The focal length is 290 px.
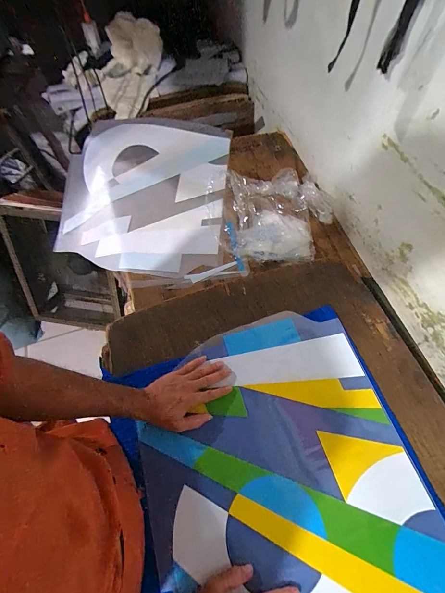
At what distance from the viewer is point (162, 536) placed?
0.477 meters

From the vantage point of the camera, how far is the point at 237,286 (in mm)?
706

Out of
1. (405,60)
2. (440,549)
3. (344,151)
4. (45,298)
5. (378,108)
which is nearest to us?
(440,549)

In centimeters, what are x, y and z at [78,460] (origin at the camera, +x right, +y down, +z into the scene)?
(-17.6, 19.9, 35.6)

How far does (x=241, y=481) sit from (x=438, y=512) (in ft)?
1.083

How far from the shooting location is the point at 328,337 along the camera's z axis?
638 millimetres

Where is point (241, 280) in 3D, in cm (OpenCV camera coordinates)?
(4.8, -4.0, 72.1)

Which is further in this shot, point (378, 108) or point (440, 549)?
point (378, 108)

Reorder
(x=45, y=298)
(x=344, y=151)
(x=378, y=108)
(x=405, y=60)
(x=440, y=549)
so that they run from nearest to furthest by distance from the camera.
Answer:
(x=440, y=549) → (x=405, y=60) → (x=378, y=108) → (x=344, y=151) → (x=45, y=298)

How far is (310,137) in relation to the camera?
91.9 cm

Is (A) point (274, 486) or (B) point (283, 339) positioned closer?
(A) point (274, 486)

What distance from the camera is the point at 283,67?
97.6 centimetres

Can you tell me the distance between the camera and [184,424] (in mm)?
545

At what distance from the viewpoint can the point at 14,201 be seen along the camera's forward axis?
115.3cm

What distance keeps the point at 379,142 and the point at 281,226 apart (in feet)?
0.941

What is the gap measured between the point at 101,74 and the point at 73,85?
12.4 cm

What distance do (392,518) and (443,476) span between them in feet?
0.395

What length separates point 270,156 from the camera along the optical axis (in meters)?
0.963

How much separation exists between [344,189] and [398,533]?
0.758m

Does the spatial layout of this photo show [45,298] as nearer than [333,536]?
No

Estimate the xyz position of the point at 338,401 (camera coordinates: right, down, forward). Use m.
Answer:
(0.228, 0.208, 0.579)

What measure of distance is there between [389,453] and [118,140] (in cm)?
106.2

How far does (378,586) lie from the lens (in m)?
0.443
